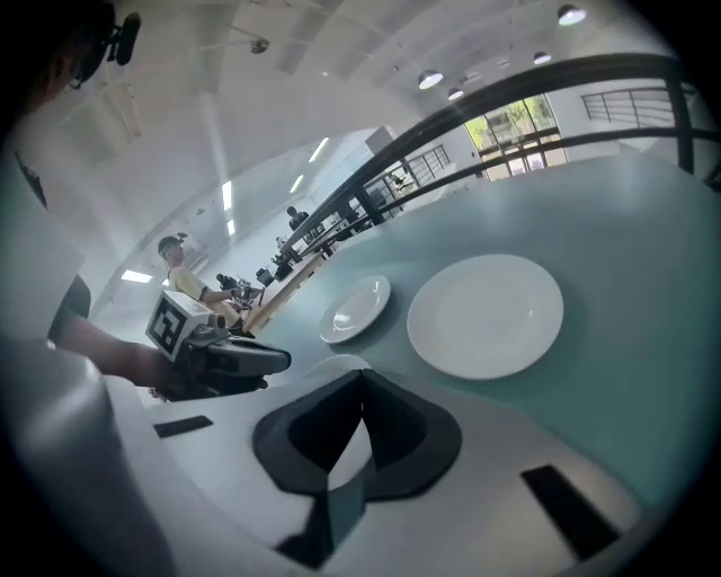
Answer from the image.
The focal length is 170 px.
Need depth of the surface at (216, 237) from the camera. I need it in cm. 445.1cm
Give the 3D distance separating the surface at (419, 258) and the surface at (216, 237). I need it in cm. 661.1cm
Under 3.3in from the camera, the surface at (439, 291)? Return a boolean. False
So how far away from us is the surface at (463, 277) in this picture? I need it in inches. 7.6in
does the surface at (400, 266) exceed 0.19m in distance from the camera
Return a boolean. True
